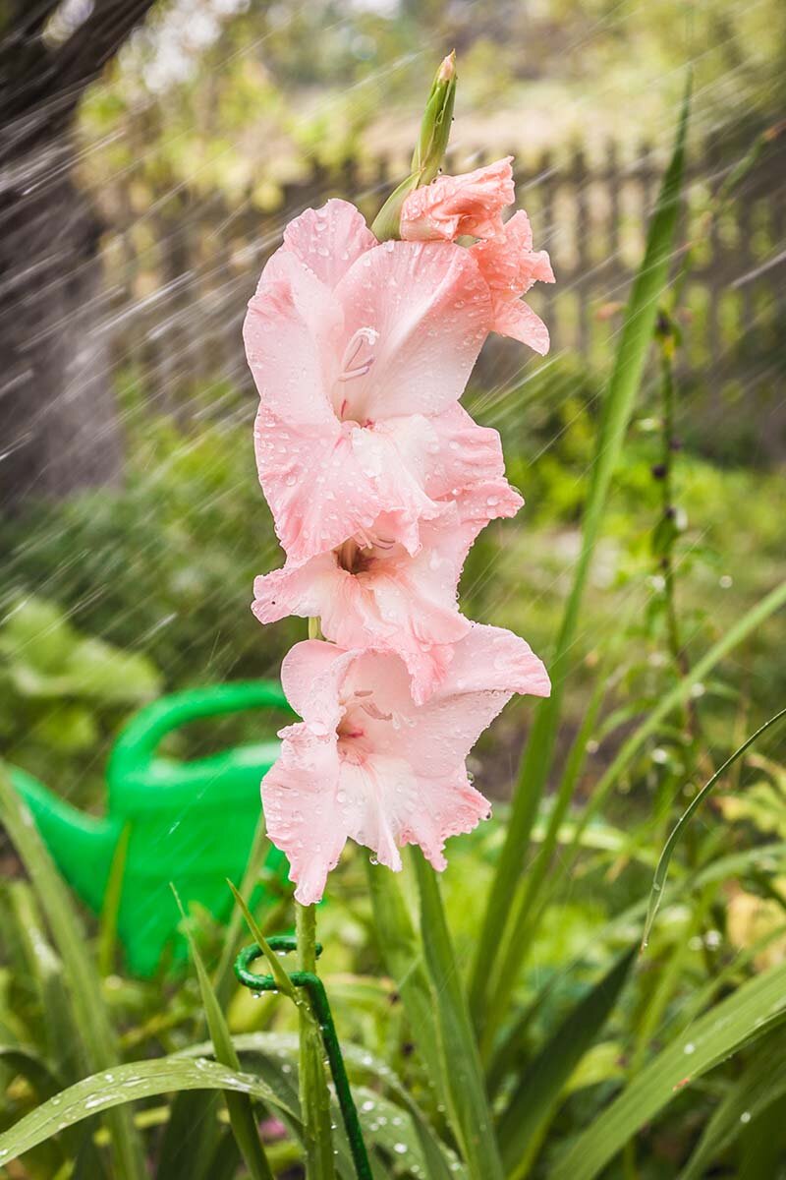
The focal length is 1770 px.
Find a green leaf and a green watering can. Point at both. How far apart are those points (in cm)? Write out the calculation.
Green leaf: at (569, 626), depth ≈ 80.2 cm
Green watering can: at (164, 819), depth ≈ 140.0 cm
Difference across the image ≈ 30.8 cm
Depth difference = 140.0 − 80.2 = 59.8 cm
Total distance = √(difference across the image² + depth difference²) = √(30.8² + 59.8²) = 67.3 cm
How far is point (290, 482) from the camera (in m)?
0.556
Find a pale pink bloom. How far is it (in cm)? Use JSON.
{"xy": [361, 378], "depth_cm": 58.5}
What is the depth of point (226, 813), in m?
1.417
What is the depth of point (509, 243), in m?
0.576
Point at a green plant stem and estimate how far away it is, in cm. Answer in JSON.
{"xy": [311, 1057], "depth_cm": 61.8}
